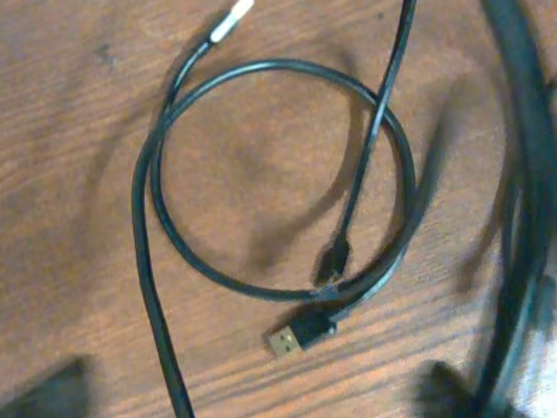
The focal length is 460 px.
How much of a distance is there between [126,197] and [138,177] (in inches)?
0.48

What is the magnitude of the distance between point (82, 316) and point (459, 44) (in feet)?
0.803

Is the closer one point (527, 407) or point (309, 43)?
point (527, 407)

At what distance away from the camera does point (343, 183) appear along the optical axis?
23.9 centimetres

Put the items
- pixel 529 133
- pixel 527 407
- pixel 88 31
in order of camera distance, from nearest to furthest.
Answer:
pixel 527 407 → pixel 529 133 → pixel 88 31

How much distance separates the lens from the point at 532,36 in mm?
247

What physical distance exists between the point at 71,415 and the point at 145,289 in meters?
0.152

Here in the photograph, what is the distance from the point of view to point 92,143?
0.249m

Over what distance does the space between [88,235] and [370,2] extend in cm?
19.8

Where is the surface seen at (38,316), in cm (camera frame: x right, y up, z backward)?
(-12.6, -5.7, -23.5)

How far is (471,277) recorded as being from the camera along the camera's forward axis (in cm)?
22.9

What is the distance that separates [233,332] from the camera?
230mm

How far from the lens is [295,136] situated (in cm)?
24.4

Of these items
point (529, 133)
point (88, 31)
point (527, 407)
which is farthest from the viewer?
point (88, 31)

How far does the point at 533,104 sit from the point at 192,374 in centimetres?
22.3

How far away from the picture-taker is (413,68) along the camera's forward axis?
9.73 inches

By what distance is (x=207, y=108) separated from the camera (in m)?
0.249

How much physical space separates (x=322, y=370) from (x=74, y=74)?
0.685 feet

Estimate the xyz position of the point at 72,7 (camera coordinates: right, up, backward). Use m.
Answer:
(-0.119, 0.116, -0.263)

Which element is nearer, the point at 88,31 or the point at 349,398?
the point at 349,398

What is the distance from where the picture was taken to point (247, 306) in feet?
0.760

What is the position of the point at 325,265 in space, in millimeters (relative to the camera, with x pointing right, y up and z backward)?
(23, -29, -233)
